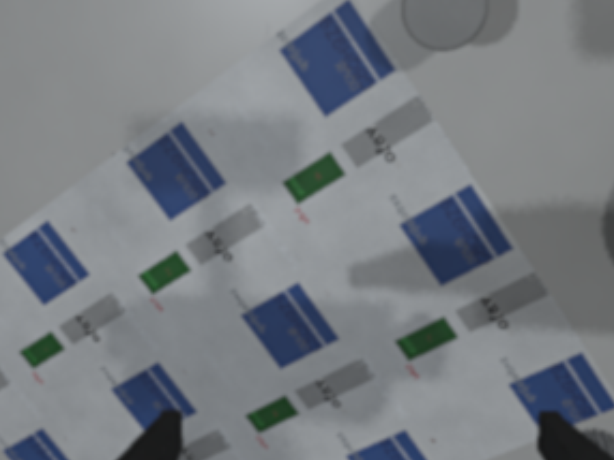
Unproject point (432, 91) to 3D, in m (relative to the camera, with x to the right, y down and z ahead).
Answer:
(0.049, -0.054, 0.239)

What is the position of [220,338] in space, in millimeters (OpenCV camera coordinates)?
(-41, 51, 301)

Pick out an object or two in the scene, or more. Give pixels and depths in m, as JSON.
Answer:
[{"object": "cylinder", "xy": [445, 7], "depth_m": 0.181}]

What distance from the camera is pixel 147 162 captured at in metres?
0.274

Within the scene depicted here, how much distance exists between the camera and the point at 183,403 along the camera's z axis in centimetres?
32.0

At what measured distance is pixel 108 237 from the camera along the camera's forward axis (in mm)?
293

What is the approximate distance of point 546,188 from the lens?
0.244m

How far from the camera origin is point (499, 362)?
0.906ft

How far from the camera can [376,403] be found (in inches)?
11.68

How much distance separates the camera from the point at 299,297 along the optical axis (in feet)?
0.932

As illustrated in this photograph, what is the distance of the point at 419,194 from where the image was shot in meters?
0.255
